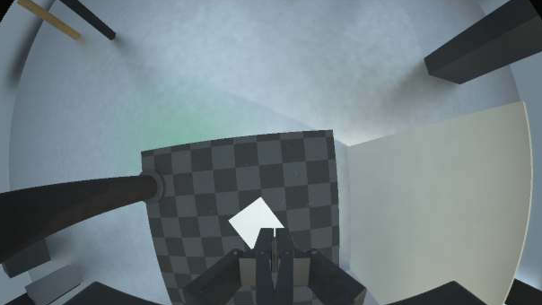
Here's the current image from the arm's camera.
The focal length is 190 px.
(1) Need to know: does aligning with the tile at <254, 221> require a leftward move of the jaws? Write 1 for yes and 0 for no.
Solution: 1
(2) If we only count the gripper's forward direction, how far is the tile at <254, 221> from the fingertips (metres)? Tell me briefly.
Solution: Roughly 0.292 m ahead of the tips.
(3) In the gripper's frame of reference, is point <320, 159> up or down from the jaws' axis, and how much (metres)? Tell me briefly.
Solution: Around 0.066 m up, I think.
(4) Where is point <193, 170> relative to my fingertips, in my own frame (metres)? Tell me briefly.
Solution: Roughly 0.197 m left, 0.039 m up and 0.297 m forward.
